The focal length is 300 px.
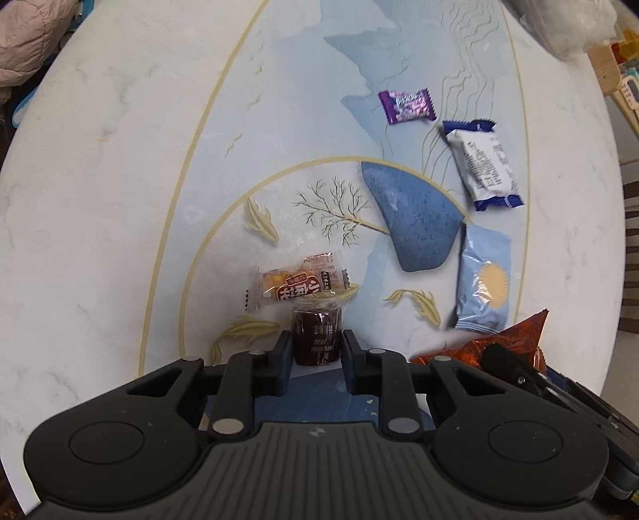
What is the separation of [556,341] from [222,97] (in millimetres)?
393

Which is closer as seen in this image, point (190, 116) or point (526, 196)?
point (190, 116)

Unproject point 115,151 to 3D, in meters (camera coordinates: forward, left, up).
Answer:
(0.164, 0.141, 0.081)

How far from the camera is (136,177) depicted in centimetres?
16.8

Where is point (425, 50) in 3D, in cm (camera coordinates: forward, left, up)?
(21.7, -10.5, 20.7)

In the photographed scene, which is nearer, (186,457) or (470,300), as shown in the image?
(186,457)

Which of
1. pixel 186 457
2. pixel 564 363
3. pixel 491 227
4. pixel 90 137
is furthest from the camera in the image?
pixel 564 363

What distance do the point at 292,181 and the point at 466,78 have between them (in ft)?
0.697

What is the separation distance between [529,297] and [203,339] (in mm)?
281

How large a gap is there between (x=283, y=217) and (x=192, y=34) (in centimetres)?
17.9

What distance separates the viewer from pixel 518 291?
0.751ft

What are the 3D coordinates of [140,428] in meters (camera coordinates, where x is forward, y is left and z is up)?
(0.053, 0.040, -0.037)

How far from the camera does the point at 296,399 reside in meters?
0.188

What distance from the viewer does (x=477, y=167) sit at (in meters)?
0.200

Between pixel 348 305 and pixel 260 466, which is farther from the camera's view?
pixel 348 305

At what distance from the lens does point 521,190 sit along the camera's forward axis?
0.233 meters

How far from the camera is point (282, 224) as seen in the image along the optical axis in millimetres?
188

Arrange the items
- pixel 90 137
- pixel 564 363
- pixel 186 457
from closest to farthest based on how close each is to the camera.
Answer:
pixel 186 457
pixel 90 137
pixel 564 363

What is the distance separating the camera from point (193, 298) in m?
0.176

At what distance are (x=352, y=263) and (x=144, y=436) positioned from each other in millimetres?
164

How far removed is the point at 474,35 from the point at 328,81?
0.222 meters

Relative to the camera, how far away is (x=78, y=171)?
0.158 metres

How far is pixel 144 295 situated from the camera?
0.556ft
